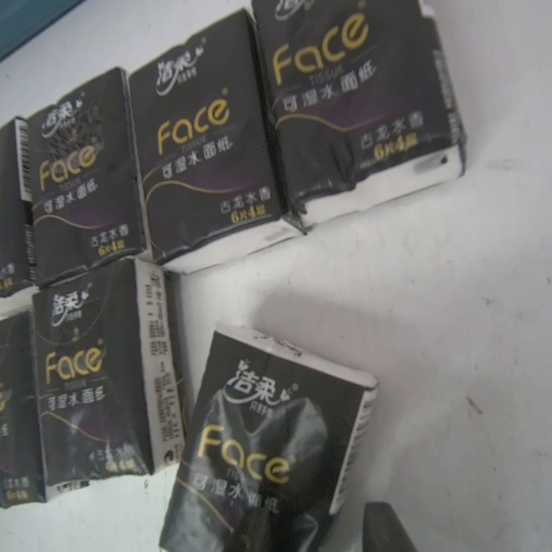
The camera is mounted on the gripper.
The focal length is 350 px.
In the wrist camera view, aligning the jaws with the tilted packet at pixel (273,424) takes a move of 0.5 cm left and 2.8 cm up.
